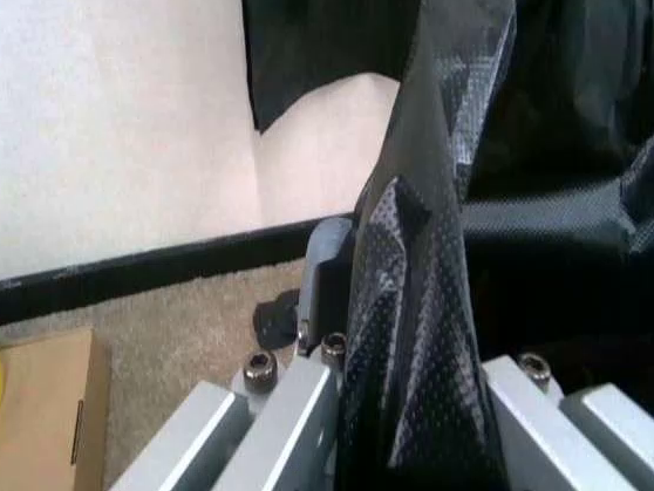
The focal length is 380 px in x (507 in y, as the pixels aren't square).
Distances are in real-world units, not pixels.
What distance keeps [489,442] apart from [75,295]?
0.553 m

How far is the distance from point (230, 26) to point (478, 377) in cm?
38.5

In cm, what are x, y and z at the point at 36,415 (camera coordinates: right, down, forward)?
(-27.9, 12.3, 36.7)

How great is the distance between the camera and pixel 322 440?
81 millimetres

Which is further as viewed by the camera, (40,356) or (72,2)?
(40,356)

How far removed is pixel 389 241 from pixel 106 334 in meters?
0.507

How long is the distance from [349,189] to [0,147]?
1.293 ft

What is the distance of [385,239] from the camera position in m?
0.087

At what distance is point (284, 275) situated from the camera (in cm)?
56.4

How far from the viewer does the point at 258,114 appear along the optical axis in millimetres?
366

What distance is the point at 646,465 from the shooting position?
0.199 ft

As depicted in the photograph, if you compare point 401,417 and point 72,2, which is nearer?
point 401,417

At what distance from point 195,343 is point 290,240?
169mm

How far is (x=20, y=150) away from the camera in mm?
390

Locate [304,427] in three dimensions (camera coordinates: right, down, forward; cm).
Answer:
(-0.4, 2.6, 7.1)

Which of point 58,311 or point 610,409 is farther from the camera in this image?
point 58,311

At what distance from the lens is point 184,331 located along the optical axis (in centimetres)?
50.0

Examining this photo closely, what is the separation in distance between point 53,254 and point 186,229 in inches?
6.07

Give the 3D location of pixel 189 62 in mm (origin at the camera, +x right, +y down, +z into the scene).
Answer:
(-140, -140, 392)

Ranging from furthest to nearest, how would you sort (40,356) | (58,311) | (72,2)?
(58,311) > (40,356) > (72,2)

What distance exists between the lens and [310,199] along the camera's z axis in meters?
0.538

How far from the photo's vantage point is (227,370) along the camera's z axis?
0.472m

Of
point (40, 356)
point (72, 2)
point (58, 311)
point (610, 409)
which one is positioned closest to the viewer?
point (610, 409)
